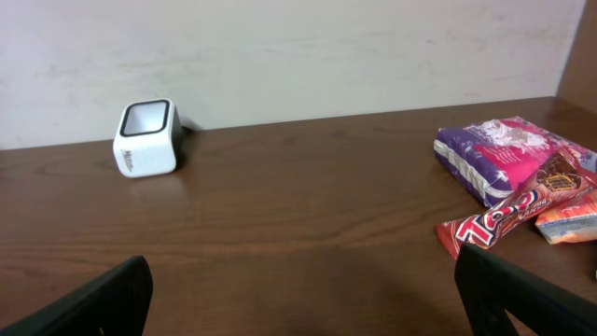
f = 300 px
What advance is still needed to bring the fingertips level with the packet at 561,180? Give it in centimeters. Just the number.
19.5
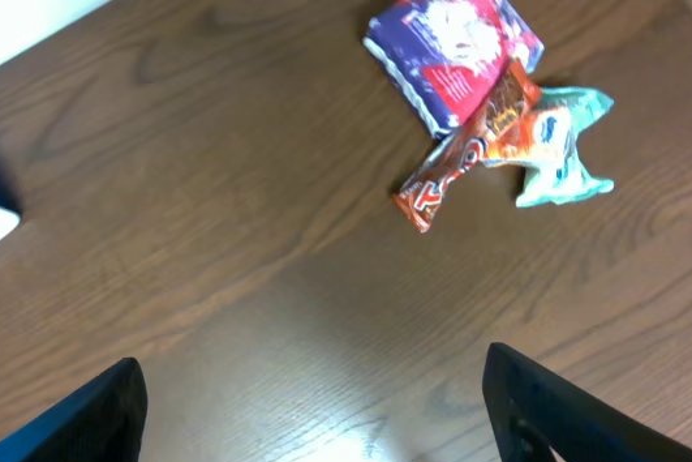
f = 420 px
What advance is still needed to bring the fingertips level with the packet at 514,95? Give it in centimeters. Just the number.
33.8
